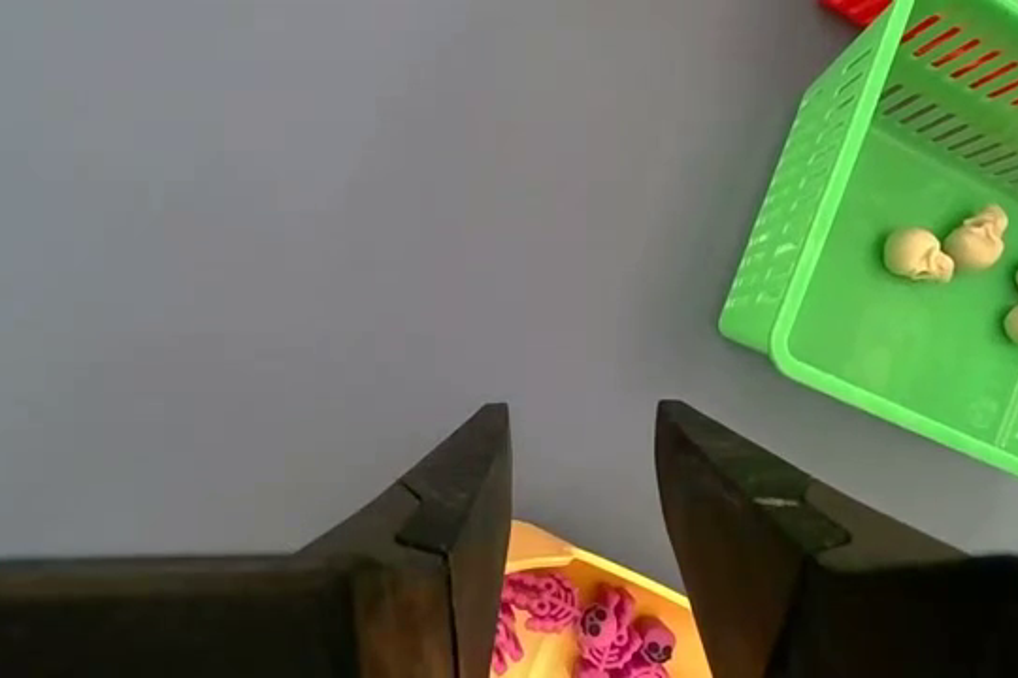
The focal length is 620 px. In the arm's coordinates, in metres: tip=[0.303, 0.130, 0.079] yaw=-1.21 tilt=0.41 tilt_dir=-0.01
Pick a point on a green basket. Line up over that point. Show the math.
Green basket: pixel (964, 115)
Spot straight below the gripper: (514, 405)
Error right in the image ≈ 0.141 m
Error up in the image ≈ 0.092 m
Image right, in the arm's axes = (cos(yaw), sin(yaw)) = (cos(-1.21), sin(-1.21)) = (0.353, -0.936)
Image up, in the arm's axes = (-sin(yaw), cos(yaw)) = (0.936, 0.353)
Move = error right * image right + error up * image up = 0.141 * (0.353, -0.936) + 0.092 * (0.936, 0.353) = (0.136, -0.099) m
New position = tip + move = (0.303, 0.130) + (0.136, -0.099) = (0.439, 0.031) m
Distance to move = sqrt(0.136^2 + (-0.099)^2) = 0.168 m
Already lined up (within 0.02 m)? 0.168 >= 0.02, so no
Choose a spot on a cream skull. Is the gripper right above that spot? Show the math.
Cream skull: pixel (913, 255)
Spot straight below the gripper: (514, 405)
Error right in the image ≈ 0.131 m
Error up in the image ≈ 0.049 m
Image right, in the arm's axes = (cos(yaw), sin(yaw)) = (cos(-1.21), sin(-1.21)) = (0.353, -0.936)
Image up, in the arm's axes = (-sin(yaw), cos(yaw)) = (0.936, 0.353)
Move = error right * image right + error up * image up = 0.131 * (0.353, -0.936) + 0.049 * (0.936, 0.353) = (0.092, -0.105) m
New position = tip + move = (0.303, 0.130) + (0.092, -0.105) = (0.395, 0.025) m
Distance to move = sqrt(0.092^2 + (-0.105)^2) = 0.140 m
Lined up (within 0.02 m)? 0.140 >= 0.02, so no
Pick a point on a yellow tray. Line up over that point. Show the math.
Yellow tray: pixel (540, 552)
Spot straight below the gripper: (514, 405)
Error right in the image ≈ 0.001 m
Error up in the image ≈ -0.034 m
Image right, in the arm's axes = (cos(yaw), sin(yaw)) = (cos(-1.21), sin(-1.21)) = (0.353, -0.936)
Image up, in the arm's axes = (-sin(yaw), cos(yaw)) = (0.936, 0.353)
Move = error right * image right + error up * image up = 0.001 * (0.353, -0.936) + (-0.034) * (0.936, 0.353) = (-0.031, -0.013) m
New position = tip + move = (0.303, 0.130) + (-0.031, -0.013) = (0.272, 0.117) m
Distance to move = sqrt((-0.031)^2 + (-0.013)^2) = 0.034 m
Already lined up (within 0.02 m)? 0.034 >= 0.02, so no
